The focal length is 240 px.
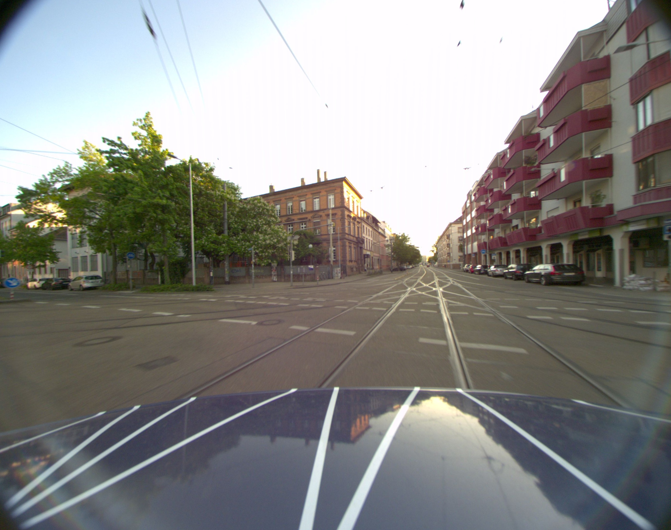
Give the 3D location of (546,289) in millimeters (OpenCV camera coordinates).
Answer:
(12424, 1429, 13902)

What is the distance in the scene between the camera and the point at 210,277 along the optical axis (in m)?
23.9

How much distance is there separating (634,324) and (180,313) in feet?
46.8

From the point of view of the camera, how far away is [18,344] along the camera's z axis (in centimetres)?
598

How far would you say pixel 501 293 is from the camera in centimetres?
1263

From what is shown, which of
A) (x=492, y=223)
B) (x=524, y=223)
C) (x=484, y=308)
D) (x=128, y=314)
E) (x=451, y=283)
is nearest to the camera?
(x=484, y=308)

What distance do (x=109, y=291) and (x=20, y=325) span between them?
17.2 meters

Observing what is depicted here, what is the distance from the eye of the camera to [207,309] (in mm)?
10251

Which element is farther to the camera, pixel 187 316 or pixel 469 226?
pixel 469 226

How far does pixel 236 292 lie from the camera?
18.5 meters

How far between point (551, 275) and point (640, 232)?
4226 millimetres

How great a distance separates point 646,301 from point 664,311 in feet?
9.52

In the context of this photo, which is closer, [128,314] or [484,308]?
[484,308]

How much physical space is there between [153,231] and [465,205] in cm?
6130

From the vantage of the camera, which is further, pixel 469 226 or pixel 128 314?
pixel 469 226

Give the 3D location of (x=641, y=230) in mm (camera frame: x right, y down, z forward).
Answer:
(14940, -1655, 11589)

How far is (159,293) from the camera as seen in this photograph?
18.2 meters

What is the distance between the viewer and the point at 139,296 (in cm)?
1744

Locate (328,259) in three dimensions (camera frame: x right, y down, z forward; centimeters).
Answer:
(-114, -86, 3882)

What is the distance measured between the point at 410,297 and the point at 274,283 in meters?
15.5

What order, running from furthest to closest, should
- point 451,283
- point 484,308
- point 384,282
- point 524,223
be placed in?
point 524,223
point 384,282
point 451,283
point 484,308

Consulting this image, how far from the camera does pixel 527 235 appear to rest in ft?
70.1

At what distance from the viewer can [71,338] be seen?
6.36 m
